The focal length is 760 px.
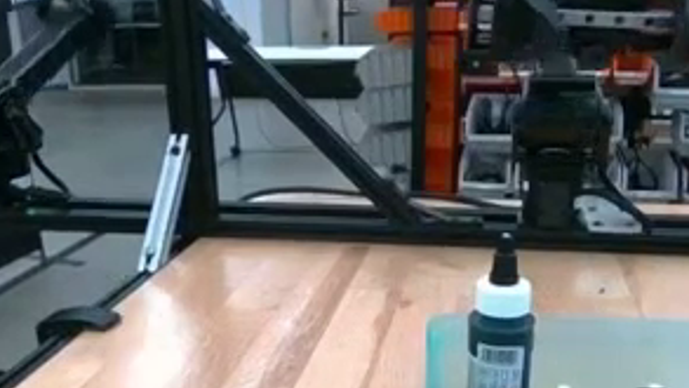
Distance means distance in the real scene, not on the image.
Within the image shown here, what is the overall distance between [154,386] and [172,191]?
302mm

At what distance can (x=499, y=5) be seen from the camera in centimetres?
53.5

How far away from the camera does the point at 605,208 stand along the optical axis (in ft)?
2.61

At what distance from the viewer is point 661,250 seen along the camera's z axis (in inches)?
28.20

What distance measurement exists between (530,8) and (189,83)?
36.7 cm

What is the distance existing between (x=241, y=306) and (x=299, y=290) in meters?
0.06

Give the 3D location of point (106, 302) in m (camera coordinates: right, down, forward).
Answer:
(-0.199, 0.091, 0.629)

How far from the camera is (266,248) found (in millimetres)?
755

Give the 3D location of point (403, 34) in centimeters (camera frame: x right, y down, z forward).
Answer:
(17.7, -47.9, 240.9)

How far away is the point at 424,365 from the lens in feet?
1.65

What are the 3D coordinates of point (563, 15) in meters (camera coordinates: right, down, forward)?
(0.150, -0.121, 0.546)

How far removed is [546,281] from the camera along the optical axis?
65.3 cm

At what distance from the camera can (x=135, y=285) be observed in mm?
667

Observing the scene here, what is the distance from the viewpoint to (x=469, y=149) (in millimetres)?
2332

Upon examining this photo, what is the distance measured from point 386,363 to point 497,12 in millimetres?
249

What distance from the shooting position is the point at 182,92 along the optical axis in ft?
2.50
